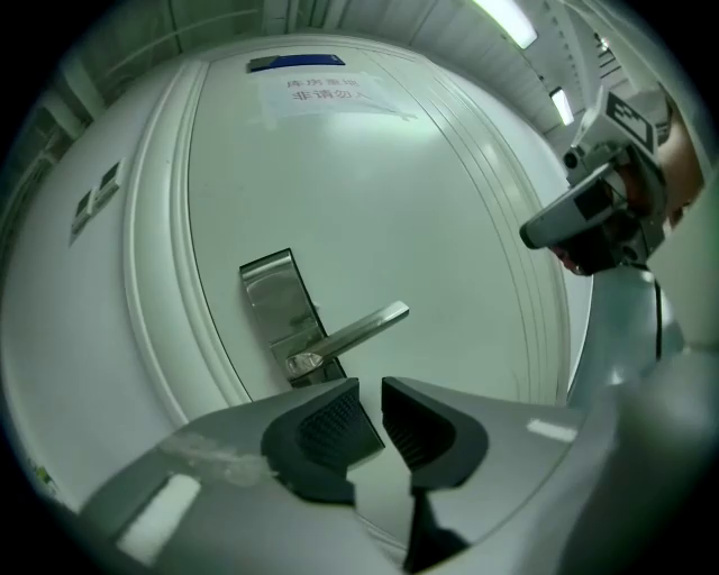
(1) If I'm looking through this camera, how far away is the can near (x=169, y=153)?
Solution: I don't see any can in this image.
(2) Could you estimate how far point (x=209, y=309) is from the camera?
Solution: 0.166 meters.
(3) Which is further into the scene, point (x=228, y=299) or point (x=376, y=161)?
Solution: Point (x=376, y=161).
